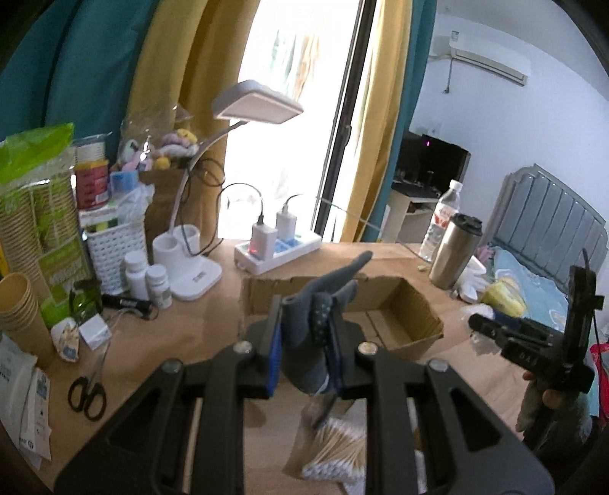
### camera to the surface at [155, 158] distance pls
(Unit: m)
Approx. 0.327 m

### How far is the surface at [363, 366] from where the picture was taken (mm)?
Approx. 71 mm

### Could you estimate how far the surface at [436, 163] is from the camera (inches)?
Approx. 62.6 in

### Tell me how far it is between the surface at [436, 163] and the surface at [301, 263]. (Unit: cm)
Approx. 171.2 cm

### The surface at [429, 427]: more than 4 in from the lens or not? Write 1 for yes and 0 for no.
0

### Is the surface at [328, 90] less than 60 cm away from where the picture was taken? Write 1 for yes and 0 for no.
0

